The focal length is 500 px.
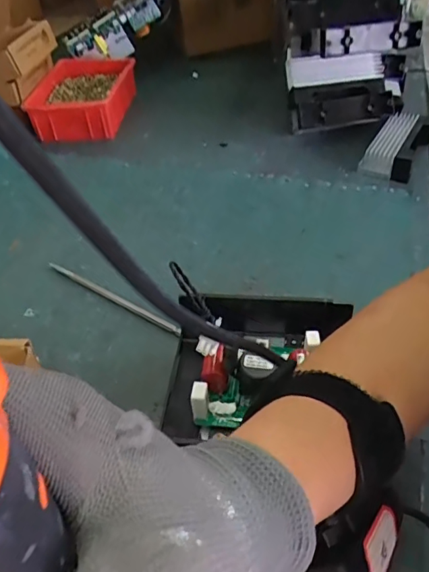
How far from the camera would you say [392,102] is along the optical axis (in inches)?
27.57

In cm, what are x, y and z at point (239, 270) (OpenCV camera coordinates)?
(2.6, -1.6, 51.8)

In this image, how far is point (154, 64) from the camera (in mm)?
974

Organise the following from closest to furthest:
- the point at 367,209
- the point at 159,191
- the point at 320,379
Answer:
the point at 320,379 < the point at 367,209 < the point at 159,191

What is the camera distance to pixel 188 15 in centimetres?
100.5

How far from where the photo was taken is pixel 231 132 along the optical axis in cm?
76.0

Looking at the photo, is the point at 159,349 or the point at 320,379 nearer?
the point at 320,379

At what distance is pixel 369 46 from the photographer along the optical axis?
65.0 cm

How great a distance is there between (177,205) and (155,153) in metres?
0.174

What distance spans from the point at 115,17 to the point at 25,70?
247 mm

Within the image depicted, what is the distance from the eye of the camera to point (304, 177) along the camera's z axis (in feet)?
2.105

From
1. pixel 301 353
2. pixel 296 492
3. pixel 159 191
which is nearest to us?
pixel 296 492

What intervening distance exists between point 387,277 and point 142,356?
268 millimetres

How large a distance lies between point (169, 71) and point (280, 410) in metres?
0.913

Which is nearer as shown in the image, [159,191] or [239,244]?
[239,244]

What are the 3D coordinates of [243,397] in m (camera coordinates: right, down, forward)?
(0.020, 0.079, 0.351)

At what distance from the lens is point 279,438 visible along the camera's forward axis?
20.3cm

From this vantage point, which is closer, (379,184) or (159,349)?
(159,349)

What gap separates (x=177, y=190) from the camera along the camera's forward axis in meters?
0.658

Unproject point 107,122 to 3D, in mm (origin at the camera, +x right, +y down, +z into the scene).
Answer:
(-164, -252, 764)

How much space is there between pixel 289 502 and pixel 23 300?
0.420m

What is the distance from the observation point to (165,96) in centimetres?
92.9
